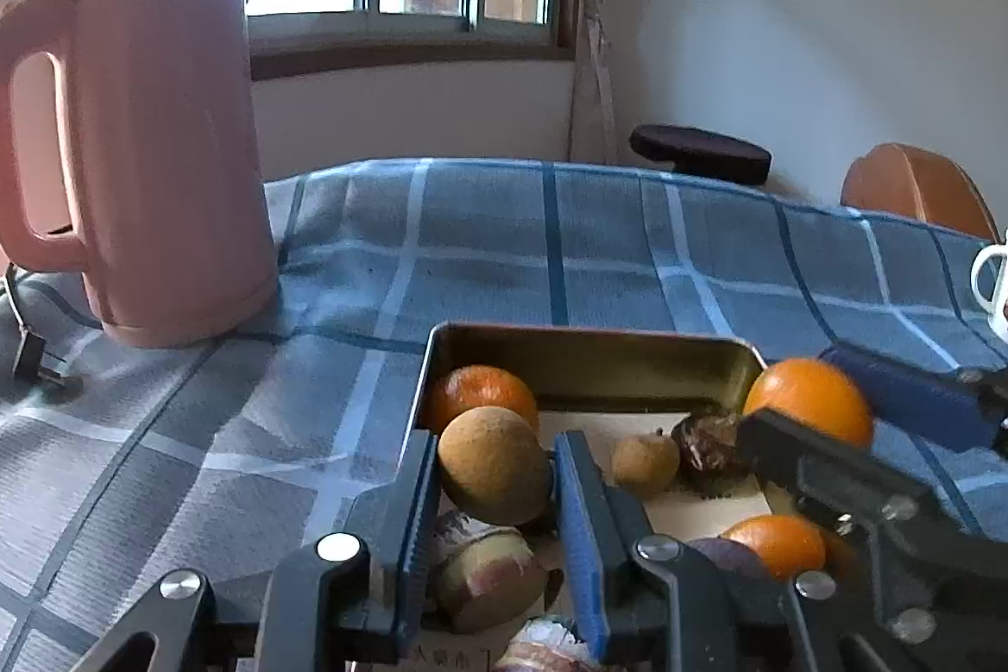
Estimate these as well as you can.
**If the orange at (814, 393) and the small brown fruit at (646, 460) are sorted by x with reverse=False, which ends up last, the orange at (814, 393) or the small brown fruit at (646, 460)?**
the orange

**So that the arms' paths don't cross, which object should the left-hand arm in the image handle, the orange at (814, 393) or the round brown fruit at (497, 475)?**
the round brown fruit

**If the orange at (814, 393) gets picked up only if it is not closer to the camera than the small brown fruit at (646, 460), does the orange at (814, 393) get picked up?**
no

